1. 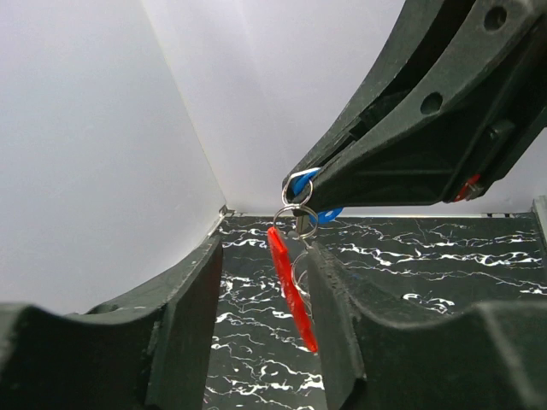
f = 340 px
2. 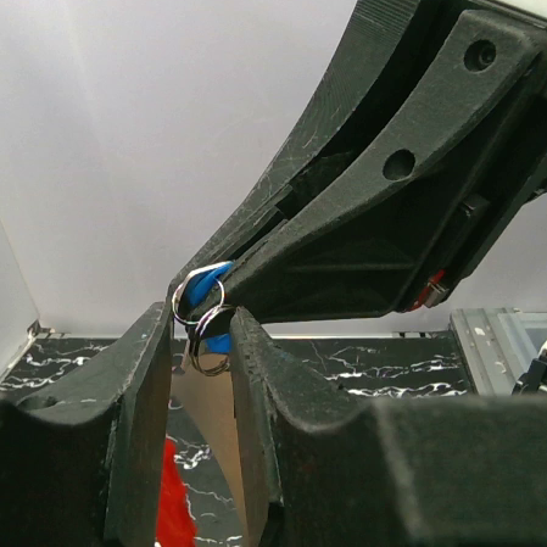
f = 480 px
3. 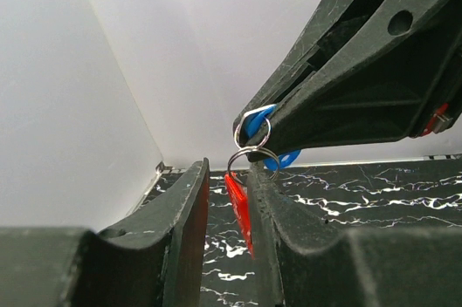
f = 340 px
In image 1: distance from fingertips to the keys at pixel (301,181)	4 centimeters
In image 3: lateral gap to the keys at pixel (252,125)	1 centimeter to the right
